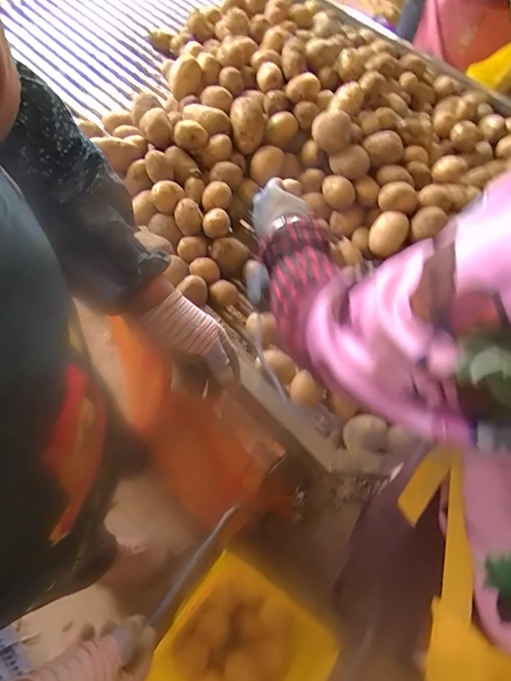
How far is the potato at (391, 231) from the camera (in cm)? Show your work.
Endpoints: (386, 211), (386, 257)
Actual size ≈ 8.0 cm
Size in pixels = 257 - 211 = 46 px
Focal length ≈ 370 px
Distance from the camera = focal length * actual size / size in pixels = 370 * 8.0 / 46 = 64.3 cm
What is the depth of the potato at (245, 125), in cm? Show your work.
Endpoints: (243, 95), (253, 152)
Actual size ≈ 10.9 cm
Size in pixels = sqrt((253 - 243)^2 + (152 - 95)^2) = 58 px
Distance from the camera = focal length * actual size / size in pixels = 370 * 10.9 / 58 = 69.5 cm
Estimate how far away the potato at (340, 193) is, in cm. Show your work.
Endpoints: (338, 175), (338, 211)
Actual size ≈ 6.6 cm
Size in pixels = 211 - 175 = 36 px
Distance from the camera = focal length * actual size / size in pixels = 370 * 6.6 / 36 = 67.8 cm
